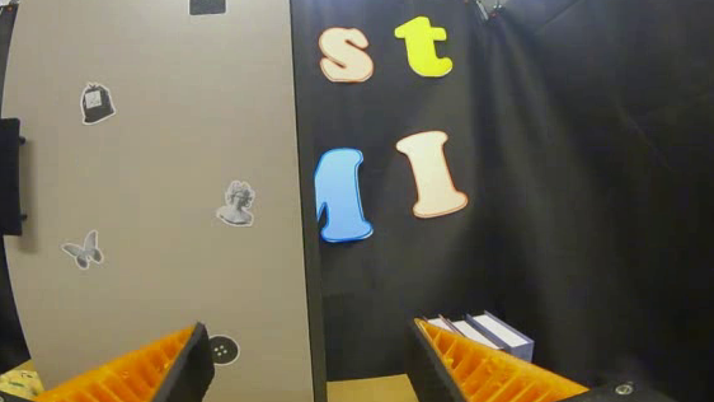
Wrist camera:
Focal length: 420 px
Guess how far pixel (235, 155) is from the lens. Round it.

The z-distance from the camera to pixel (235, 155) is 0.29 metres.

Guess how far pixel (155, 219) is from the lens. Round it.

The z-distance from the camera to pixel (155, 219) is 0.28 metres.

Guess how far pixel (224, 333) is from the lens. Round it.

The z-distance from the camera to pixel (224, 333) is 0.29 metres.

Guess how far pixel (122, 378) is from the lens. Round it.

The z-distance from the camera to pixel (122, 378) is 0.09 metres.

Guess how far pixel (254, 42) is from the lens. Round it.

The z-distance from the camera to pixel (254, 42) is 0.29 metres.

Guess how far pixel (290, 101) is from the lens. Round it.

The z-distance from the camera to pixel (290, 101) is 0.29 metres.

